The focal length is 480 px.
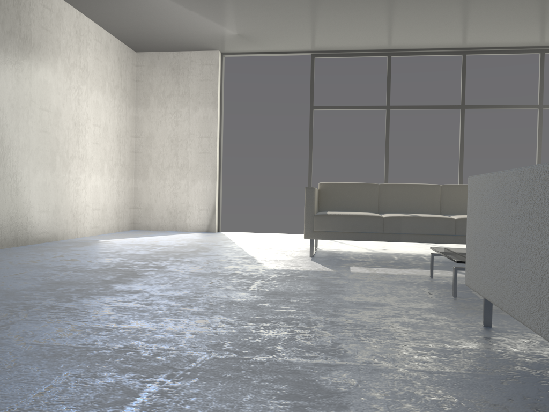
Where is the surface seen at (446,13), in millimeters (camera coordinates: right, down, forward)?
(1835, -2052, 5062)

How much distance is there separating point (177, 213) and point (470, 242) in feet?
17.2

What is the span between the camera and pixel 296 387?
123 cm

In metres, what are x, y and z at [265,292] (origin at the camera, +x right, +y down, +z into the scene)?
(-0.05, 0.45, 2.48)

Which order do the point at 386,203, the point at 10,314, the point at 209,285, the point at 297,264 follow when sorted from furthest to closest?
the point at 386,203 → the point at 297,264 → the point at 209,285 → the point at 10,314

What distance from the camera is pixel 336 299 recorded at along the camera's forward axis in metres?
2.33

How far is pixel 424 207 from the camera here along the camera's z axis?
4.44m

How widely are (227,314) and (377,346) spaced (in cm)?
67

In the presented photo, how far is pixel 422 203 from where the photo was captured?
4.44 m

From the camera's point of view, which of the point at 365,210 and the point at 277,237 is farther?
the point at 277,237

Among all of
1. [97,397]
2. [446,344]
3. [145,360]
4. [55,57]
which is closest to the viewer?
[97,397]

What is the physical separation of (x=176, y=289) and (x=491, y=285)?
5.11ft

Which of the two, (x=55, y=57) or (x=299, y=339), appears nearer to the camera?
(x=299, y=339)

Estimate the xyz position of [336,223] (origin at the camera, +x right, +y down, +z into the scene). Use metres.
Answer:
(0.51, 0.14, 3.95)

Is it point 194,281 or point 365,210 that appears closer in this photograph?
point 194,281

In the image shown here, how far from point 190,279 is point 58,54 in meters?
3.34

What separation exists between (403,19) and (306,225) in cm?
281

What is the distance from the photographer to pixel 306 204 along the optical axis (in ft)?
13.1

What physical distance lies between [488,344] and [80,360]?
1.34 metres

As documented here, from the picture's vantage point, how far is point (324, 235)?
3986 millimetres

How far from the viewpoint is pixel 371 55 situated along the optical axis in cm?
640

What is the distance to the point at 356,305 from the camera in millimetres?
2209

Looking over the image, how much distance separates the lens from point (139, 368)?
1.34 metres
